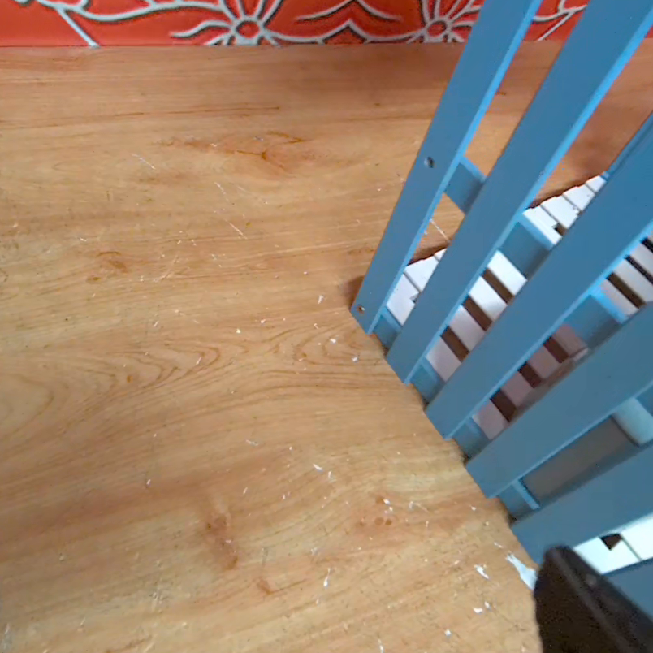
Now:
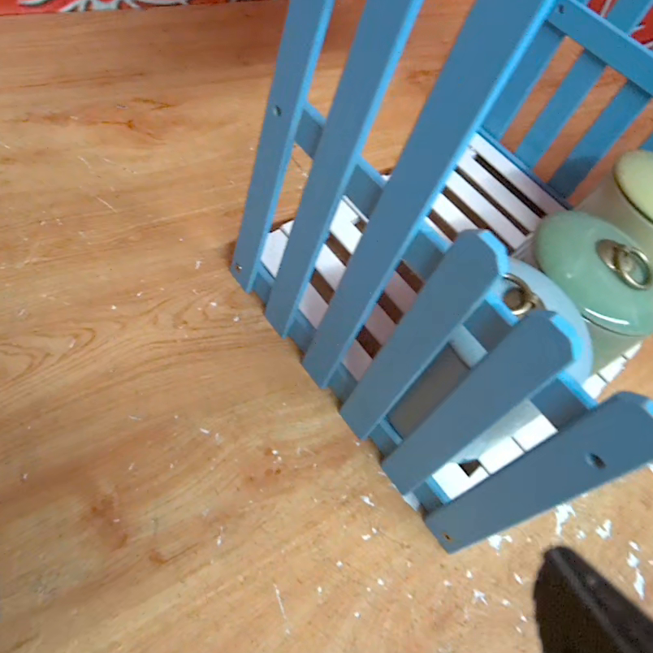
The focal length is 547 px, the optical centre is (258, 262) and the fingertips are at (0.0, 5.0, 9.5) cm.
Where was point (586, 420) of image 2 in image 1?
out of view
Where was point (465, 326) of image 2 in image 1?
[639, 401]
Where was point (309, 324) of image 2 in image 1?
[437, 375]
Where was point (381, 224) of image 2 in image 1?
[543, 285]
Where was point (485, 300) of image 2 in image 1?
out of view
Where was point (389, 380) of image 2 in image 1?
[530, 444]
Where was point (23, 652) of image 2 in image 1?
out of view
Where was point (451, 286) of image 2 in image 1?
[628, 358]
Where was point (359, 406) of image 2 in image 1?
[490, 465]
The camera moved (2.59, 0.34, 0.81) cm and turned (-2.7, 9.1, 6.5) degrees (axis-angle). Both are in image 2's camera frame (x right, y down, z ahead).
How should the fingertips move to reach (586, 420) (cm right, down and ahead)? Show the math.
In image 1: out of view, so can't triangulate
Depth by eye ≈ 19.0 cm
Right of the camera ≈ 11.4 cm
Down from the camera ≈ 5.2 cm
Offset = (right, down, depth) − fingertips = (11.4, 5.2, 19.0) − (0.0, 5.0, 9.5) = (11.4, 0.2, 9.5) cm
Between the fingers? no
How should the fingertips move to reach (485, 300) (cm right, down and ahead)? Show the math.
In image 1: out of view, so can't triangulate
Depth by eye ≈ 21.4 cm
Right of the camera = (x − centre x) × depth / focal length = (485 − 258) × 21.4 / 547 = 8.9 cm
Down from the camera = (y − centre y) × depth / focal length = (300 − 262) × 21.4 / 547 = 1.5 cm
Offset = (right, down, depth) − fingertips = (8.9, 1.5, 21.4) − (0.0, 5.0, 9.5) = (8.9, -3.5, 11.9) cm
Between the fingers? no
